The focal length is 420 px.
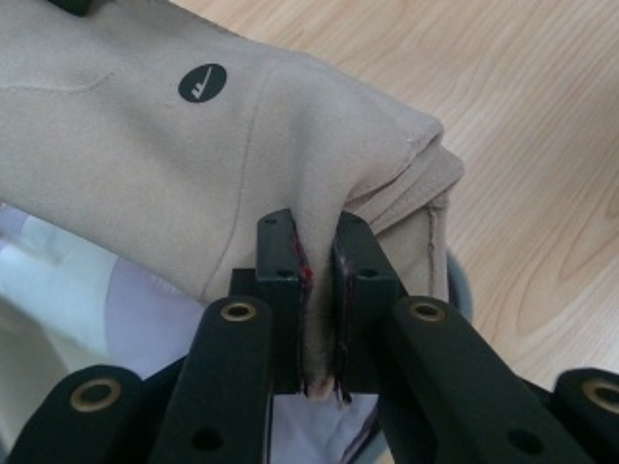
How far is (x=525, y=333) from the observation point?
231mm

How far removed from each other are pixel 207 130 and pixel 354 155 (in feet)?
0.17

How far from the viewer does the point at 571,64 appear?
12.19 inches

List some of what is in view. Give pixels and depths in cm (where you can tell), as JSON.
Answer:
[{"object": "beige glove", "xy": [149, 136], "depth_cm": 13.0}, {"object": "white glove", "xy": [66, 285]}]

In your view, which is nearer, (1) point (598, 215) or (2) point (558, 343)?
(2) point (558, 343)

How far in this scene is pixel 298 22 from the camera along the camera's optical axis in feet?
1.30

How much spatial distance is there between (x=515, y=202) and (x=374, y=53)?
0.17m

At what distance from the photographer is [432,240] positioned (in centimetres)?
12.2

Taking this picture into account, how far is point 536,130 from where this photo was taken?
0.949ft

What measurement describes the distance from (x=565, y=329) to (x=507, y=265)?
0.04 metres

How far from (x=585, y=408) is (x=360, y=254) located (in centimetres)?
4.3

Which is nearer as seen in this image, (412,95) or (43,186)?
(43,186)

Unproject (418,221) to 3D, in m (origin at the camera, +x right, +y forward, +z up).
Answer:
(0.032, 0.127, 0.003)

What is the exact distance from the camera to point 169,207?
4.84 inches

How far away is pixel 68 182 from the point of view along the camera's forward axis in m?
0.12

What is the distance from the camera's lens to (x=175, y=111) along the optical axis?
137 millimetres

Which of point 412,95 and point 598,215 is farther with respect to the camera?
point 412,95

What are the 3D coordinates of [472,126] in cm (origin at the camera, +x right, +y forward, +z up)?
(11.2, 30.0, 7.3)
